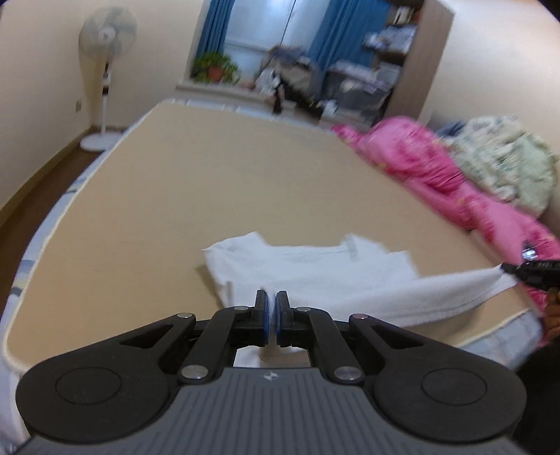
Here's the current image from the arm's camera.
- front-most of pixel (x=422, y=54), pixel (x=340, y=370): pixel (x=340, y=370)
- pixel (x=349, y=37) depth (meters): 2.2
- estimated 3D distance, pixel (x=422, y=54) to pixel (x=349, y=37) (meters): 0.9
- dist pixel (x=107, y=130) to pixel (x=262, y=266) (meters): 2.2
